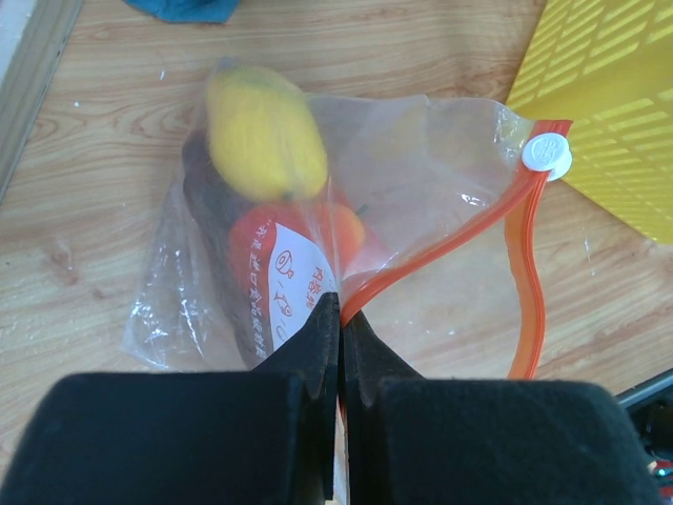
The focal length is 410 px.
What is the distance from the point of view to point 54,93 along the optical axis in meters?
0.290

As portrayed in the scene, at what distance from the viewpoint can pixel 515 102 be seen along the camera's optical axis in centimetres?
37.3

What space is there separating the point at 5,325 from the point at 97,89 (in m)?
0.180

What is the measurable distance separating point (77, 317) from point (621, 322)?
542 mm

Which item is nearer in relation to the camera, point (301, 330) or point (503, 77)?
point (301, 330)

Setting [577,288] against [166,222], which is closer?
[166,222]

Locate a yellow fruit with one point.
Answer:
[264,130]

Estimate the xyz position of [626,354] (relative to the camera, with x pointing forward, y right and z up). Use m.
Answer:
(0.469, 0.327, -0.113)

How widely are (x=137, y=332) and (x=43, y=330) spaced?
0.202 feet

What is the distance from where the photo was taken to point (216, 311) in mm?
317

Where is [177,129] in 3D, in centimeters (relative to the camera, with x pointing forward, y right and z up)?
(31.6, -12.8, 9.8)

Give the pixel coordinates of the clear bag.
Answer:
(421,179)

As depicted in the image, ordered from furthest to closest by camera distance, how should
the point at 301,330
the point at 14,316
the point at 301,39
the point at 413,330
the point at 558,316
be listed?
the point at 558,316 > the point at 413,330 > the point at 301,39 > the point at 14,316 > the point at 301,330

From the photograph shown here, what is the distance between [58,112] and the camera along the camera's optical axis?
0.955 feet

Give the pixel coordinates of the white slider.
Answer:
[547, 153]

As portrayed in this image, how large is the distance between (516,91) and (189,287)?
1.116ft

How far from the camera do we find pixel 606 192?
39.8cm

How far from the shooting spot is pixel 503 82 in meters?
0.409

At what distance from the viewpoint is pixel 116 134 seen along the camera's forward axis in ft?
0.994

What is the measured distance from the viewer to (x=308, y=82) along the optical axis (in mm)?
347
